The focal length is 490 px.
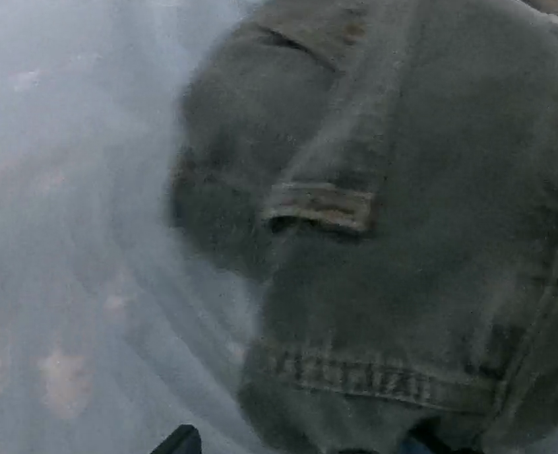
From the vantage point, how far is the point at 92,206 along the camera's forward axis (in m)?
0.286

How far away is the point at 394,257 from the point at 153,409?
15.0 cm

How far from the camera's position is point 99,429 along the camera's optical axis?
204mm

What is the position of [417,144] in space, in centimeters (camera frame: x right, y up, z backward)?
(3.9, 2.5, -13.4)

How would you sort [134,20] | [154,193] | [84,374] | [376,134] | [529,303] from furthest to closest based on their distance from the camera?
1. [134,20]
2. [154,193]
3. [84,374]
4. [376,134]
5. [529,303]

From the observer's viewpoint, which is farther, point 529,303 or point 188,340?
point 188,340

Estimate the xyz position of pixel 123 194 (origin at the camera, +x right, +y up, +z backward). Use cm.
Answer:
(-9.7, 2.3, -29.5)

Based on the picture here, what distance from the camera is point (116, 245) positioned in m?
0.270

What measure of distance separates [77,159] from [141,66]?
0.114m

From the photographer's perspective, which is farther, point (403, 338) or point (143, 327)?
point (143, 327)

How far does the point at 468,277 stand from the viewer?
0.114 metres

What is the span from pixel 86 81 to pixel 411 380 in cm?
35.2

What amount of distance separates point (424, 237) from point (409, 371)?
0.035 meters

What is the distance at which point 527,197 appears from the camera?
0.371ft

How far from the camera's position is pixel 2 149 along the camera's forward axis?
1.027ft

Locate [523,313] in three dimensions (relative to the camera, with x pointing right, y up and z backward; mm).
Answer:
(61, -20, -109)

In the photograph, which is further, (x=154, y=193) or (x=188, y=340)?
(x=154, y=193)

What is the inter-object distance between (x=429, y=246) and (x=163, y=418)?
0.155m

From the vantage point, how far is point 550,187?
111 mm

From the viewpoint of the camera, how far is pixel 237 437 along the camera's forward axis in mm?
208

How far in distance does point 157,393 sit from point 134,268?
7.5cm

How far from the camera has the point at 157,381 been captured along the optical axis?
22.2 centimetres

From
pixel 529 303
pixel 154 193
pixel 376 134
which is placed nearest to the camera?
pixel 529 303
